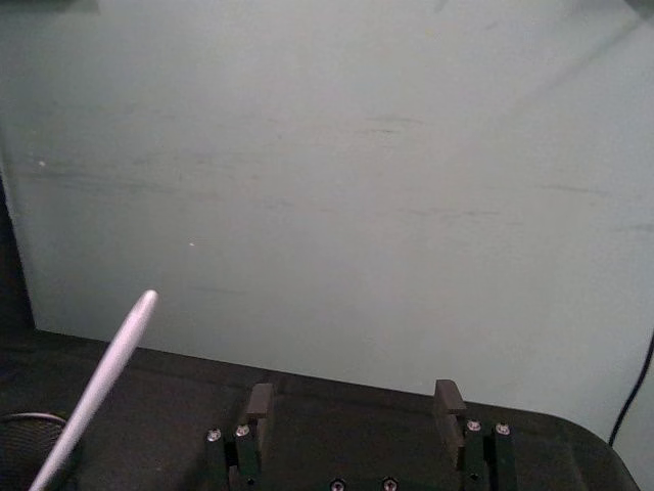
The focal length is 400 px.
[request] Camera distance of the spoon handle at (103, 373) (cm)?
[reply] 20.5 cm.
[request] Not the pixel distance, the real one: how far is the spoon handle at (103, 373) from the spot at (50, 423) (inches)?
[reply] Best guess: 2.9 in.
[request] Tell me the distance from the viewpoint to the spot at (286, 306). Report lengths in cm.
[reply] 78.7 cm from the camera.
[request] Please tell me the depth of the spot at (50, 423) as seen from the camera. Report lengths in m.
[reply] It's roughly 0.238 m from the lens.
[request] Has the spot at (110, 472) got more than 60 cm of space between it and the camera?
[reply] Nope.
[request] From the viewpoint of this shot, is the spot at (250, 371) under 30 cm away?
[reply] Nope.
